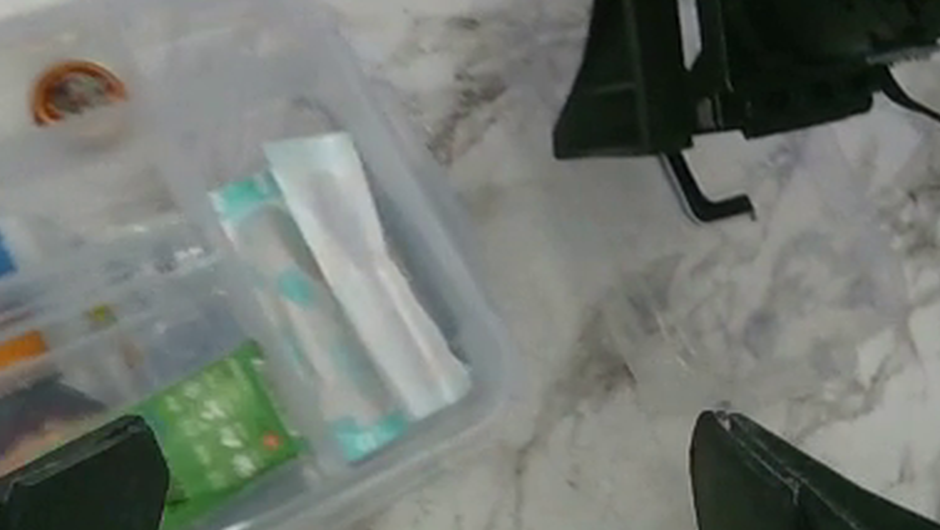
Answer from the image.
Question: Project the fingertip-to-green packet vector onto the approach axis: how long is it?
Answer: around 0.050 m

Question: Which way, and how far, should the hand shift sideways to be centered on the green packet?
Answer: 0.054 m to the left

